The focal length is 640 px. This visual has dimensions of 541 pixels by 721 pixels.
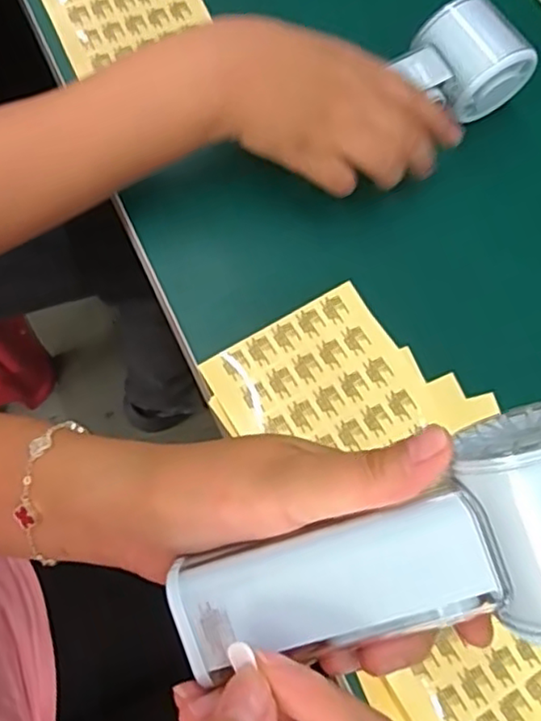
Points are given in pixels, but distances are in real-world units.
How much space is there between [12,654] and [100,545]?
9.52 inches

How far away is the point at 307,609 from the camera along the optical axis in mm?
210

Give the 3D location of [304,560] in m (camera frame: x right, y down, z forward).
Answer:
(0.009, 0.063, 0.211)

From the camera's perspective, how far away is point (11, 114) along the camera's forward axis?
0.326 m

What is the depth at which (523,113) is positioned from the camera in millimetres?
448

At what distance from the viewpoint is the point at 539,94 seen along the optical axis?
453mm

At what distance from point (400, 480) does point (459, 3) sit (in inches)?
13.28

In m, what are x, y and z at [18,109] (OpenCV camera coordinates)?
(-0.139, -0.138, 0.328)

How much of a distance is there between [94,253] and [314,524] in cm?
40.4

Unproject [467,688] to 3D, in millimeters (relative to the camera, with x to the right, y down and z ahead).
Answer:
(92, 158, 336)

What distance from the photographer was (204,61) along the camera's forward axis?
318 millimetres

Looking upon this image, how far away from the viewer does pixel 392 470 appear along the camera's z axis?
8.16 inches

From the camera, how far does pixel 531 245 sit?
430mm

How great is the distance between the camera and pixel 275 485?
20.9cm

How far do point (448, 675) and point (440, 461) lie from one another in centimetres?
18.1

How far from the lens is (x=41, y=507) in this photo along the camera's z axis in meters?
0.241
